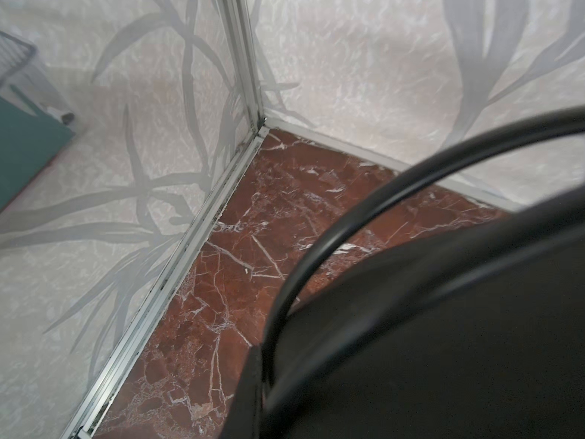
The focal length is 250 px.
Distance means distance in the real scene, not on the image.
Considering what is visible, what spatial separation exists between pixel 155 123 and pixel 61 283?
0.243m

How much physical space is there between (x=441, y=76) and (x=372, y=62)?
9.9cm

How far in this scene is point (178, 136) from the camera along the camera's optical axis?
1.351 ft

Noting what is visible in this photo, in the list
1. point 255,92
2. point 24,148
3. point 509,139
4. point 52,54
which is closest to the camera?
point 509,139

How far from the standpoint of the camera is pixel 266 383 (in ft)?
0.276

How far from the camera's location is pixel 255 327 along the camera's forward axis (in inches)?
16.28

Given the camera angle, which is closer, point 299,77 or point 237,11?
point 237,11

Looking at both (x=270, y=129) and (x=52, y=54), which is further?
(x=270, y=129)

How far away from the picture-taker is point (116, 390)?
383 millimetres

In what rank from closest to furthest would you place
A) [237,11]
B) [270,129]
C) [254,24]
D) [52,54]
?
1. [52,54]
2. [237,11]
3. [254,24]
4. [270,129]

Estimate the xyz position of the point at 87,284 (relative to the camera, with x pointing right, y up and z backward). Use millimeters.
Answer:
(-307, -91, -350)

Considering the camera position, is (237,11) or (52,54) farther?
(237,11)

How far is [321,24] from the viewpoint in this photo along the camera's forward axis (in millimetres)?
383

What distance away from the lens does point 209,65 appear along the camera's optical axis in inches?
16.53

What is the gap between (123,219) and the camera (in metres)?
0.367

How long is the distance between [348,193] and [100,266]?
1.444 ft

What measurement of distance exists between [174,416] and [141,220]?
29.1 centimetres

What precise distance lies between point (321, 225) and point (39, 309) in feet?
1.417

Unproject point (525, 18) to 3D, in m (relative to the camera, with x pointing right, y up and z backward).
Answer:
(0.254, 0.207, -0.299)

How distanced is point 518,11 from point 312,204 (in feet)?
1.122

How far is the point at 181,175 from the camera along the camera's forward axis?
1.492 ft

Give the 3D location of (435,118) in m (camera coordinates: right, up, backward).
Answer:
(0.234, 0.156, -0.439)

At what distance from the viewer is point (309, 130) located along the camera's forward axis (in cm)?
56.5
